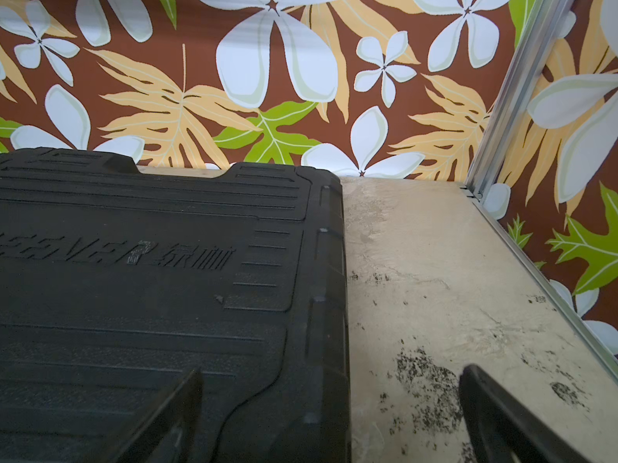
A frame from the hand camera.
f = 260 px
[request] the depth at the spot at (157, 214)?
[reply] Around 0.225 m.
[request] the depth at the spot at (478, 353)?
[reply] Around 0.211 m.
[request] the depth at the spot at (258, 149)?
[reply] Around 0.492 m.
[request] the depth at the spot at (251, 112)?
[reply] Around 0.457 m.
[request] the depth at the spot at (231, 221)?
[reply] Around 0.219 m.
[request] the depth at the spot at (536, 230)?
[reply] Around 0.375 m.
